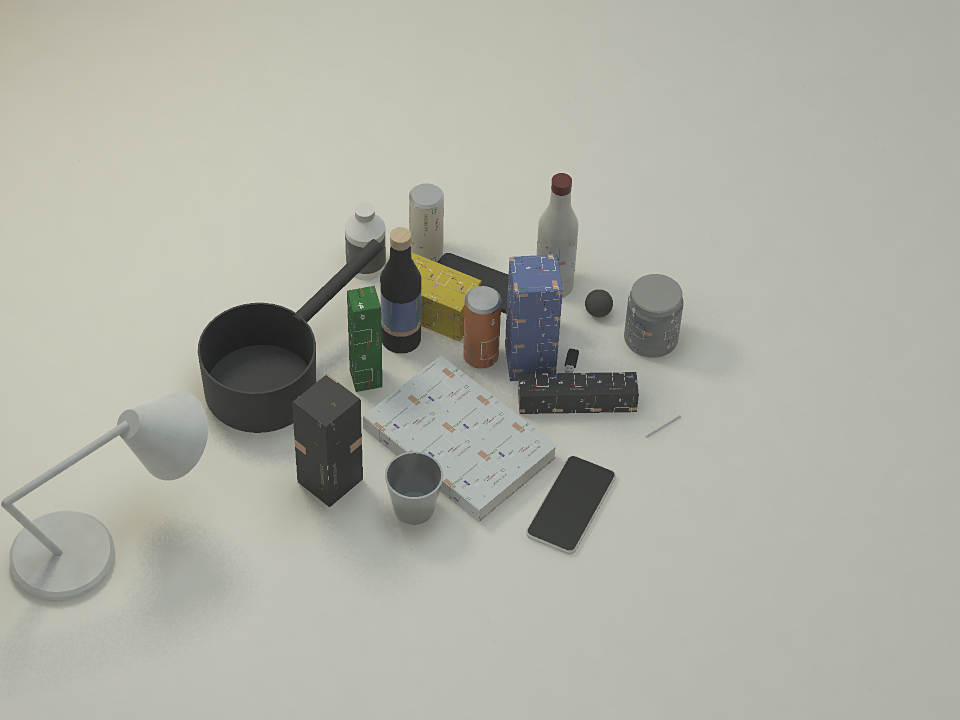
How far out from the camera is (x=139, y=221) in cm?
345.1

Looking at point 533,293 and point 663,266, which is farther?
point 663,266

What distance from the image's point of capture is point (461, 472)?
3123 millimetres

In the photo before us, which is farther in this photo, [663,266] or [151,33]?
[151,33]

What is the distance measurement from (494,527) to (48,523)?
62.2 cm

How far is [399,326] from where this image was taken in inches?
127.79

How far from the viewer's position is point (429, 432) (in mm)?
3167

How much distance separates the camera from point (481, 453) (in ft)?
10.32

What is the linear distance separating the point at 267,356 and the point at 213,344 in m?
0.09

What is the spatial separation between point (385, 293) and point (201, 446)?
1.314 feet

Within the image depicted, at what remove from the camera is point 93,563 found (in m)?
3.03

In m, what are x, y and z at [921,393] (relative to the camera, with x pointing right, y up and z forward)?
(0.655, -0.050, 3.271)

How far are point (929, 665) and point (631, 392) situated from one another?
1.900ft

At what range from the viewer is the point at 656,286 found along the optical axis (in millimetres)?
3248

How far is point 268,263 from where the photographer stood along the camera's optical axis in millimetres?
3402

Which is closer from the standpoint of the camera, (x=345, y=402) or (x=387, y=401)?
(x=345, y=402)

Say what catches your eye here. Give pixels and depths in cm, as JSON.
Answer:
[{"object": "can", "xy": [426, 221], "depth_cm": 332.6}, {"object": "USB stick", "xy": [571, 360], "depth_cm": 328.5}]

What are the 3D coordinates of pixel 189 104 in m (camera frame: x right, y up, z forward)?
(-0.476, 0.419, 3.616)
